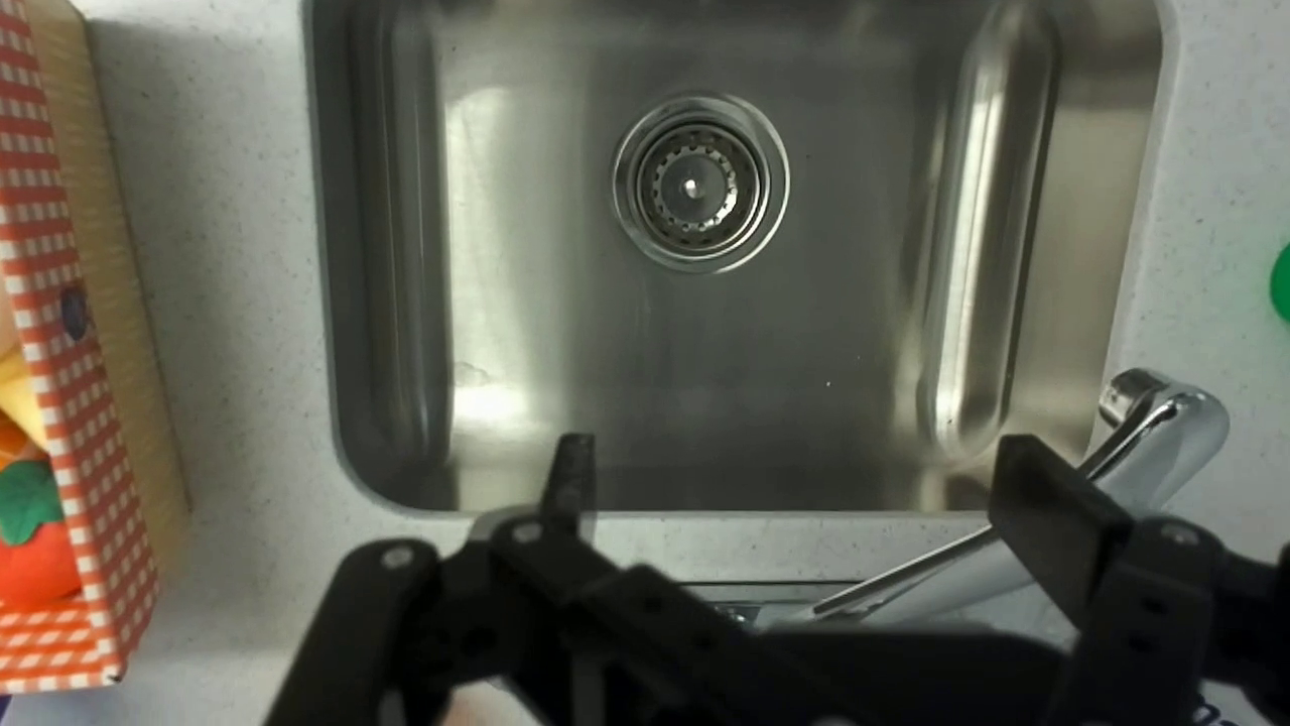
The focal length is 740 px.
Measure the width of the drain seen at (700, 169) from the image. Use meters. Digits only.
0.117
